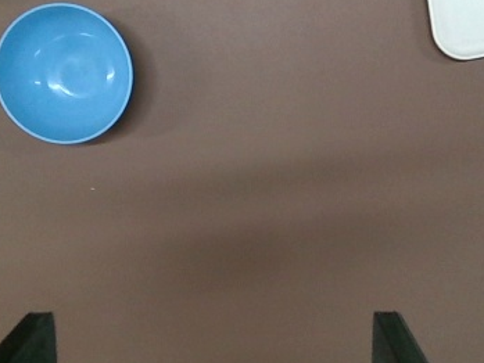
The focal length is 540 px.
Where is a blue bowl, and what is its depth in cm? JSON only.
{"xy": [61, 63], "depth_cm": 55.0}
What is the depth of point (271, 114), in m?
0.560
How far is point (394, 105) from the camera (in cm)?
55.5
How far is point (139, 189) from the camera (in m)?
0.572
